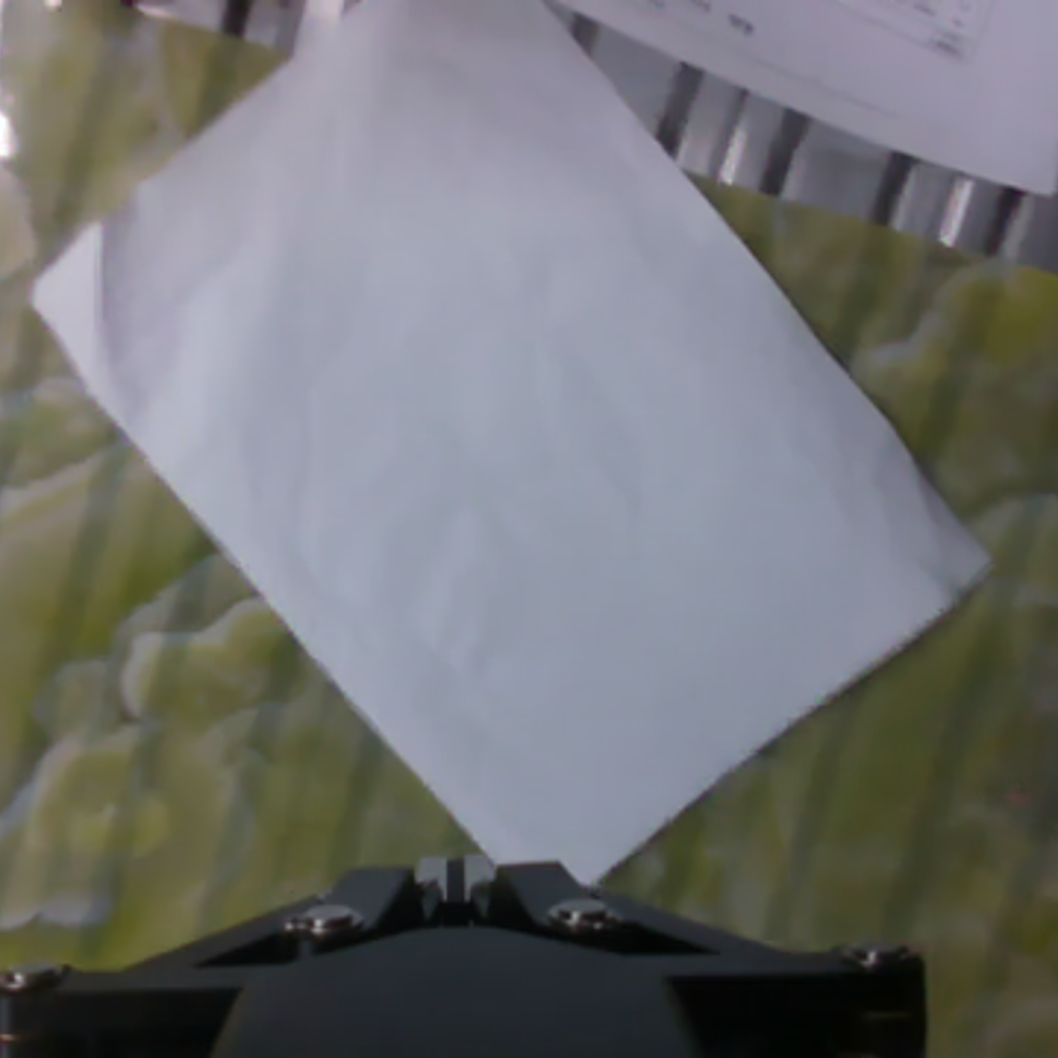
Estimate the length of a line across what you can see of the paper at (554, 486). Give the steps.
Real span: about 29.0 cm
Opposite edges: (240, 103), (764, 741)
Span in the image = sqrt((764 - 240)^2 + (741 - 103)^2) = 826 px
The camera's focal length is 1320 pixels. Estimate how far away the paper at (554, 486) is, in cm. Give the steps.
Distance = focal length * real span / span in the image = 1320 * 29.0 / 826 = 46.3 cm
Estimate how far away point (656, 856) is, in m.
0.474
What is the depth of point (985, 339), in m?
0.459
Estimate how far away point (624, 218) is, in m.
0.462
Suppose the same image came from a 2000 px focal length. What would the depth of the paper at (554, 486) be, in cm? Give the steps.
Distance = focal length * real span / span in the image = 2000 * 29.0 / 826 = 70.2 cm
